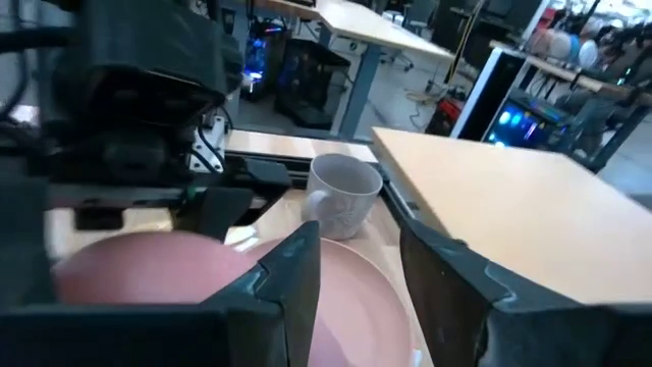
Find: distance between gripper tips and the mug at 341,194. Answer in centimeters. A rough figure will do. 32 cm
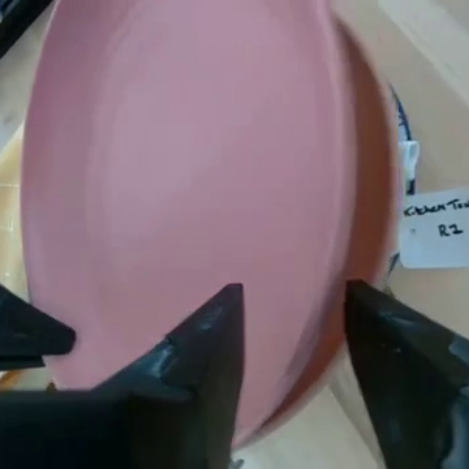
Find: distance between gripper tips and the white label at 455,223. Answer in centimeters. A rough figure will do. 12 cm
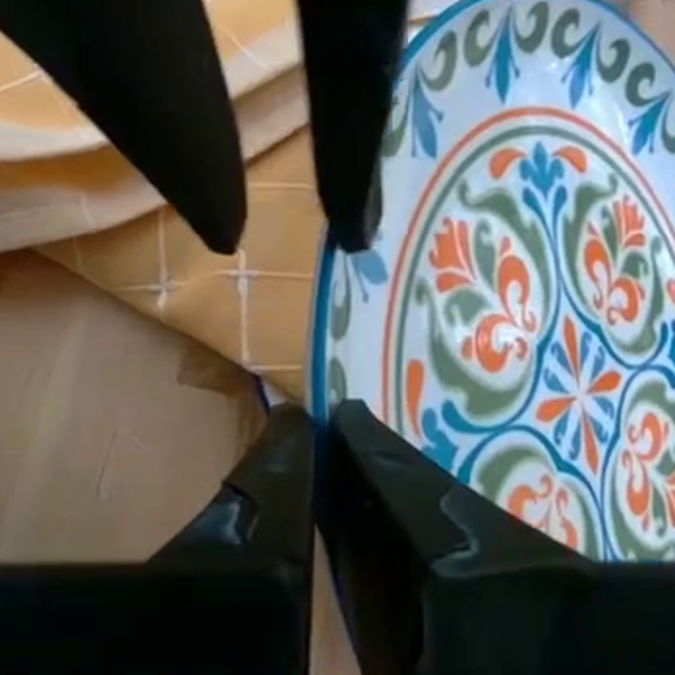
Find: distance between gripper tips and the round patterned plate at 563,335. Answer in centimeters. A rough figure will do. 8 cm
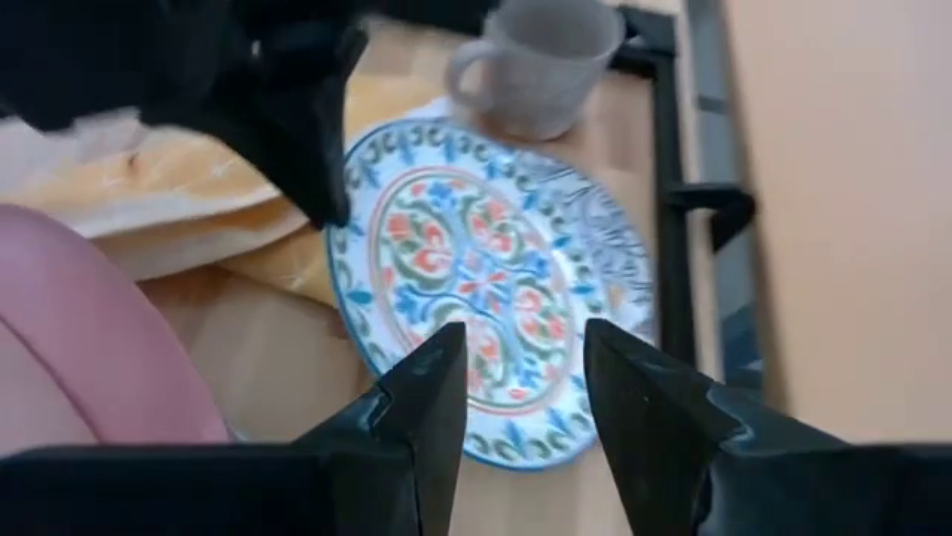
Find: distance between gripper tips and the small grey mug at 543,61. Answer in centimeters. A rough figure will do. 28 cm
